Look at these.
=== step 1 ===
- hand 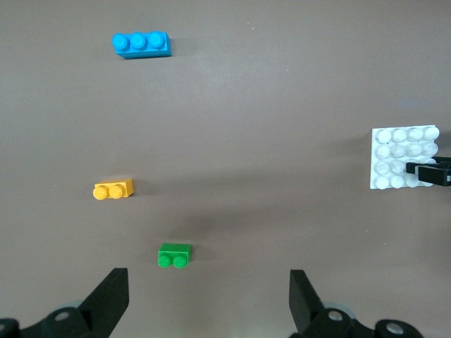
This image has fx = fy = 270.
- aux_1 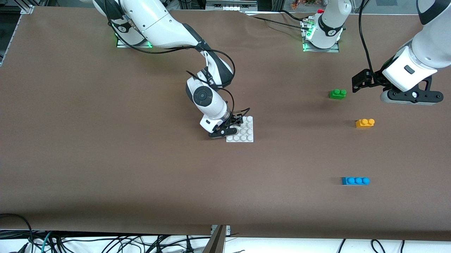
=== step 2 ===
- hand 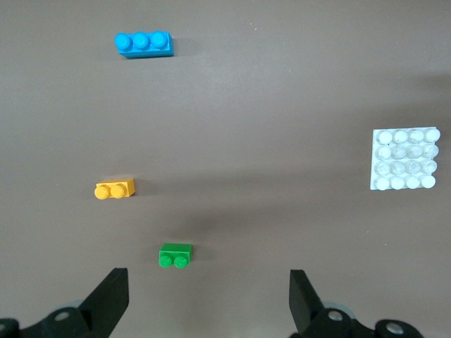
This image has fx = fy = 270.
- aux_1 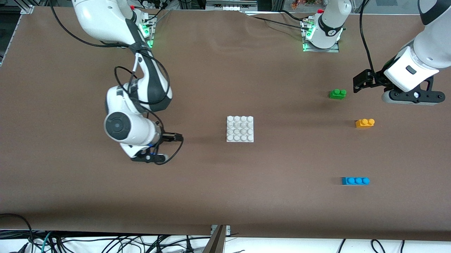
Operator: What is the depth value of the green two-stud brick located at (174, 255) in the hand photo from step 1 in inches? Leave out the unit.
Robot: 22.1
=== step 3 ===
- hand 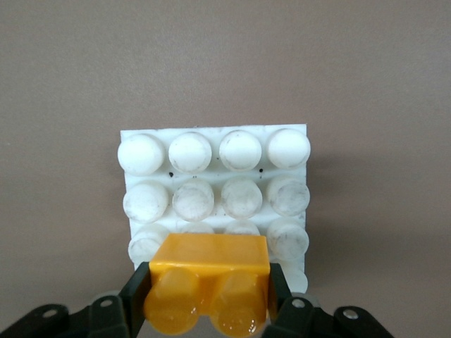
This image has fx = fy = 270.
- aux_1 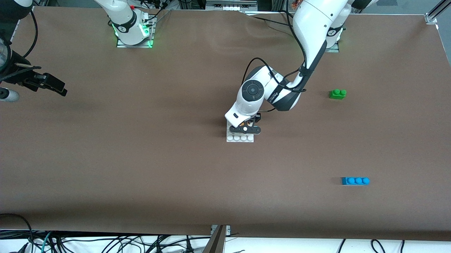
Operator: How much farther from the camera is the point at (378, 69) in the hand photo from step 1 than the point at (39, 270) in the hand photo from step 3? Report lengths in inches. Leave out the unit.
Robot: 13.0
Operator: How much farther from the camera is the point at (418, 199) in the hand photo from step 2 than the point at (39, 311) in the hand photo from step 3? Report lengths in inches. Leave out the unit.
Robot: 19.1
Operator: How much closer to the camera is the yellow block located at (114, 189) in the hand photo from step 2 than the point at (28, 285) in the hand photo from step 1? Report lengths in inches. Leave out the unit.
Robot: 3.5
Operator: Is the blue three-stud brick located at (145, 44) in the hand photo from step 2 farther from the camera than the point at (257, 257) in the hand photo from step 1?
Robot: No.
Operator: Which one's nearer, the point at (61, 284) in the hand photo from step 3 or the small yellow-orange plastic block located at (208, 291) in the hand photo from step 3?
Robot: small yellow-orange plastic block located at (208, 291) in the hand photo from step 3
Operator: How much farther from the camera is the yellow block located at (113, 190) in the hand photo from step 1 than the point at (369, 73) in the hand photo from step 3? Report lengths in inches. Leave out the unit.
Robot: 13.2
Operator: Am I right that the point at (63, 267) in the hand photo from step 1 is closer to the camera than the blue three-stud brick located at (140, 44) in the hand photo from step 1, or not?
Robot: No.
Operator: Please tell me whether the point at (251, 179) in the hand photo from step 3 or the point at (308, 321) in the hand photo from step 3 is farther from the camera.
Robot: point at (251, 179) in the hand photo from step 3
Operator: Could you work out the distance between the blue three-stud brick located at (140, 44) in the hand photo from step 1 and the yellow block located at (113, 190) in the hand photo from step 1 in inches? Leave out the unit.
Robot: 10.8
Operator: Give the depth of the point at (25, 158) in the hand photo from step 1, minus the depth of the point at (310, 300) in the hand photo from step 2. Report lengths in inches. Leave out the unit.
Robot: 17.5
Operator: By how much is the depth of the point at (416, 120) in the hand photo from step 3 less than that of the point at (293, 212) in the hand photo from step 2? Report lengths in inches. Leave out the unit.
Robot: 15.3
